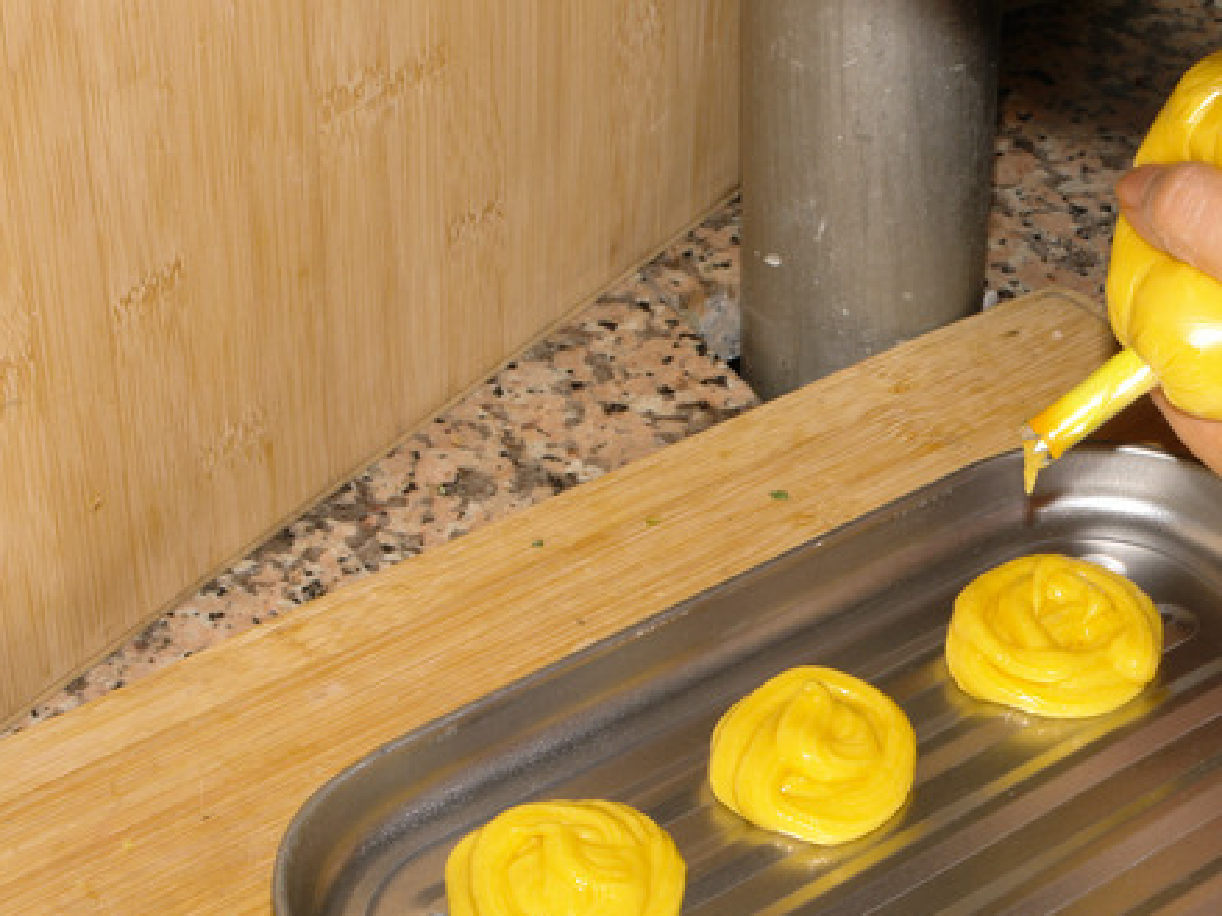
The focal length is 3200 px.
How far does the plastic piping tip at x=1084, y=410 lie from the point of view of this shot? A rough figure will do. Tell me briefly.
In camera coordinates, the plastic piping tip at x=1084, y=410 has a depth of 73 cm.
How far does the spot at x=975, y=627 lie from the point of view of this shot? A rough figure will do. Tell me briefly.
In camera coordinates, the spot at x=975, y=627 has a depth of 80 cm.
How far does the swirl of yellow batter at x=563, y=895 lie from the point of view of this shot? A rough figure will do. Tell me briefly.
In camera coordinates, the swirl of yellow batter at x=563, y=895 has a depth of 72 cm.
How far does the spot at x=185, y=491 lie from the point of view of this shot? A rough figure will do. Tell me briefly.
In camera coordinates, the spot at x=185, y=491 has a depth of 81 cm.
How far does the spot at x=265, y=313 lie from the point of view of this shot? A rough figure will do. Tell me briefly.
In camera coordinates, the spot at x=265, y=313 has a depth of 80 cm.
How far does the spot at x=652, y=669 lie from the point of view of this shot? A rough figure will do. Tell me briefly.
In camera coordinates, the spot at x=652, y=669 has a depth of 79 cm.
